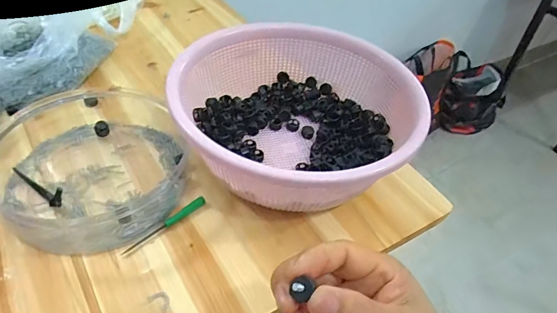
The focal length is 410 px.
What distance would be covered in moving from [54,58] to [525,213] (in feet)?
4.423

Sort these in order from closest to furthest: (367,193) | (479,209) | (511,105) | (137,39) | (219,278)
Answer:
1. (219,278)
2. (367,193)
3. (137,39)
4. (479,209)
5. (511,105)

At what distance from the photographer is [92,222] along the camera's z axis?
42.0 centimetres

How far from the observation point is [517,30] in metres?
1.854

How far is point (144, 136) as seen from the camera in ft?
1.695

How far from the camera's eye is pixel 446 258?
1359mm

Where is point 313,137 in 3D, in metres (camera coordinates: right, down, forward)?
(0.046, -0.025, 0.538)

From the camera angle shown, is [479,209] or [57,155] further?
[479,209]

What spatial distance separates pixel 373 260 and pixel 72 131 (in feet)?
1.383

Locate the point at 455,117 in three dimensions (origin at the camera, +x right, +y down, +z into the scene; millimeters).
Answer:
(811, -177, 1894)

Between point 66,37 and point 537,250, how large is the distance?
4.695ft

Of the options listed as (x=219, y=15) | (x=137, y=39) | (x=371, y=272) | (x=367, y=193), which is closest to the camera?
(x=371, y=272)

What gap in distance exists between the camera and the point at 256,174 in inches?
14.35

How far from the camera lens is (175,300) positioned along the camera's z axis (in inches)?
14.75

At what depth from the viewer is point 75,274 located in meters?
0.385

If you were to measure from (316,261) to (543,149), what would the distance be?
80.55 inches

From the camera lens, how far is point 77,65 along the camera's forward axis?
57.2cm

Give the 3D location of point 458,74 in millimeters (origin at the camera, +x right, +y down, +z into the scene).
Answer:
(812, -371, 1869)

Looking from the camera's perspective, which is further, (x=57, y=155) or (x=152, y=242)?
(x=57, y=155)

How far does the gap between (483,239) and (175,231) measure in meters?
1.216

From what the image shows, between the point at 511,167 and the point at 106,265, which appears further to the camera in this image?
the point at 511,167

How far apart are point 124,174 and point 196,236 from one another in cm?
12.1

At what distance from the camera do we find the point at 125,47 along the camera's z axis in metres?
0.681
